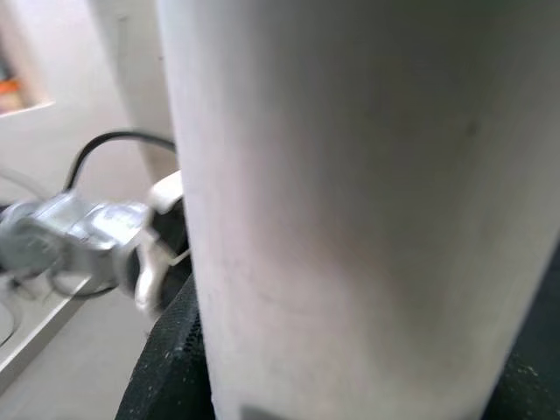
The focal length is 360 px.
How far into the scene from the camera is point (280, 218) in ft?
0.17

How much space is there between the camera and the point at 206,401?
0.06 meters

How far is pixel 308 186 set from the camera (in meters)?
0.05

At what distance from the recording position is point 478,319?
55mm

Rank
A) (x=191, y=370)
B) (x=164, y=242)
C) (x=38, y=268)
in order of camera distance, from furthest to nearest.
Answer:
(x=38, y=268)
(x=164, y=242)
(x=191, y=370)

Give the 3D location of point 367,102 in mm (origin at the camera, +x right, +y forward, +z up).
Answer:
(11, 43, 13)

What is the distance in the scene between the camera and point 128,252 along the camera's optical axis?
241 millimetres

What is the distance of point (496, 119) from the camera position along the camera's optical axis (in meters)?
0.04

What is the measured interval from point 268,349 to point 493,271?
37 mm

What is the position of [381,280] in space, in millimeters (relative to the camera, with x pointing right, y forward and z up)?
(14, 51, -11)

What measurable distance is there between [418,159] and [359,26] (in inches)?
0.69

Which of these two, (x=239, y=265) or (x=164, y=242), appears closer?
(x=239, y=265)

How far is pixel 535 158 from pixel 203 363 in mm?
62

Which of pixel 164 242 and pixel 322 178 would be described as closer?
pixel 322 178

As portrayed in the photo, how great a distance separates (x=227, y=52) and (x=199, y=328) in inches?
1.93

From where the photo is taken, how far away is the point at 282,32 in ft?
0.14

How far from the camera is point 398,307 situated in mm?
53

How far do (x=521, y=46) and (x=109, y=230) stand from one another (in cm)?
27.8

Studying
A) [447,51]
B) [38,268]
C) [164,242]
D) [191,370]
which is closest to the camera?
[447,51]

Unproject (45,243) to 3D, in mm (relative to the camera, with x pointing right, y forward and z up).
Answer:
(-184, 276, -29)

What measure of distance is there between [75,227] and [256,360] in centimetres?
26.5

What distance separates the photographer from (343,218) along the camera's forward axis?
0.05m
